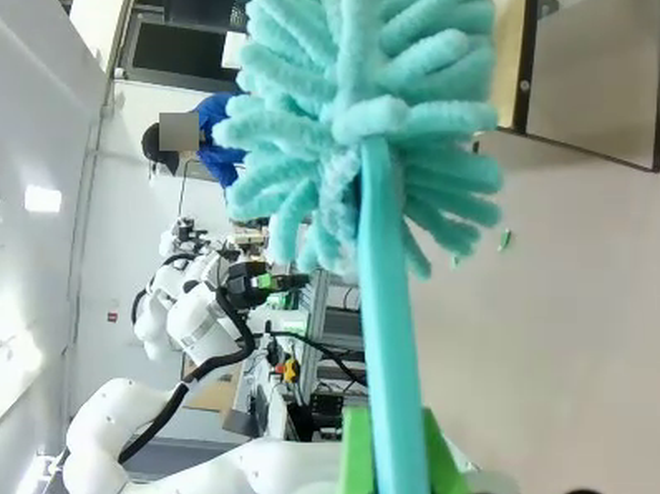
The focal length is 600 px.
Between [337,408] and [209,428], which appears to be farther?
[209,428]

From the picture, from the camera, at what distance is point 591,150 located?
0.59m

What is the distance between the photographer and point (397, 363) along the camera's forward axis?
122mm

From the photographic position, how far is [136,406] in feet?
3.59

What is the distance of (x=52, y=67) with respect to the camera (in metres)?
4.25

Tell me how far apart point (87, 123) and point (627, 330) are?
19.684 ft

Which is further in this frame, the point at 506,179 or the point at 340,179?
the point at 506,179

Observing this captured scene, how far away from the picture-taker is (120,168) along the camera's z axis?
6082 mm

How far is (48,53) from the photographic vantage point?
13.442 feet

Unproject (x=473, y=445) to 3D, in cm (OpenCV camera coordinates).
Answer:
(19.1, 26.5, 74.9)

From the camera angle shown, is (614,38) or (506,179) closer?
(614,38)

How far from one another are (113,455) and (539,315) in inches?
31.83

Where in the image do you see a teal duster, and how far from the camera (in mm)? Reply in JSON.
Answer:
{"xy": [365, 90], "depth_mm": 151}

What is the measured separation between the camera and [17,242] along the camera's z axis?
3979mm

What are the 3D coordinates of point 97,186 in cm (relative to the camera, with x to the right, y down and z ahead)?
(-249.0, -66.5, 602.5)

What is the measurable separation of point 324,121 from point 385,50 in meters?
0.03

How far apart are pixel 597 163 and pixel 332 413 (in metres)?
2.16

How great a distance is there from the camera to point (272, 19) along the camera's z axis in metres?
0.17
